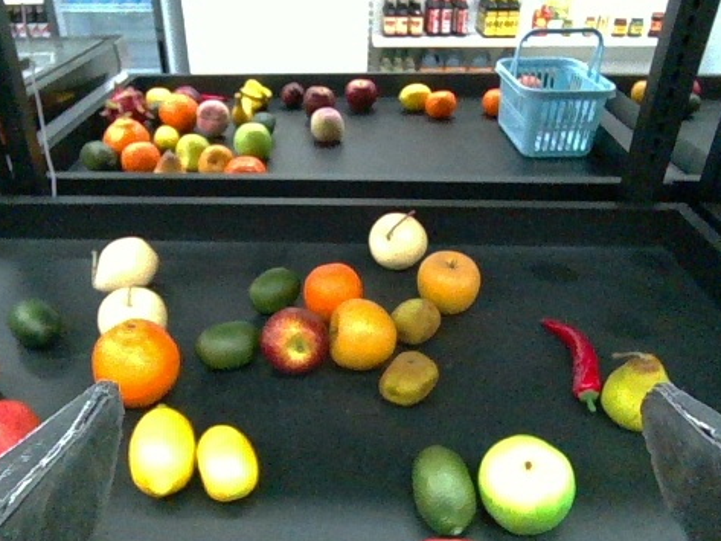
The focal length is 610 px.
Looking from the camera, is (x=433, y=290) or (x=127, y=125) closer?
(x=433, y=290)

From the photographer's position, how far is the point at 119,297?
0.775 metres

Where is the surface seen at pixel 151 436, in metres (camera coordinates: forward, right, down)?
(0.580, -0.204, 0.162)

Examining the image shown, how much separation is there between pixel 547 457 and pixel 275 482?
0.269 meters

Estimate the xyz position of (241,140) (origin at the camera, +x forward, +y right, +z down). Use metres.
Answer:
(1.420, -0.281, -0.306)

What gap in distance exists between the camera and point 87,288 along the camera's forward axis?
914 mm

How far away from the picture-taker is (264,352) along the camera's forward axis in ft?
2.442

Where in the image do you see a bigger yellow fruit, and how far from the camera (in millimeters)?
(160, 450), 572 millimeters

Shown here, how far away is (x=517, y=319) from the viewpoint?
2.846 ft

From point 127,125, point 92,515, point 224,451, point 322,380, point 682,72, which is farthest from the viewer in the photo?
point 127,125

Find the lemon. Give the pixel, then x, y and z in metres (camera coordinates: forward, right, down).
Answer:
(226, 462), at (0.578, -0.129, 0.185)

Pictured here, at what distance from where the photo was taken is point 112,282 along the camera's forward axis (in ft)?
2.847

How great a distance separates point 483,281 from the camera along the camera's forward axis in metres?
0.954

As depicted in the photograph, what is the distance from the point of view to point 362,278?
960mm

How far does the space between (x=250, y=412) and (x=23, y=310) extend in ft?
1.108

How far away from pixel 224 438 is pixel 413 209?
0.566 metres

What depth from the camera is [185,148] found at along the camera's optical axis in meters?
1.363

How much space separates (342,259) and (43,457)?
36.81 inches

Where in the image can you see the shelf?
(328, 218)

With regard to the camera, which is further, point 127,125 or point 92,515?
point 127,125
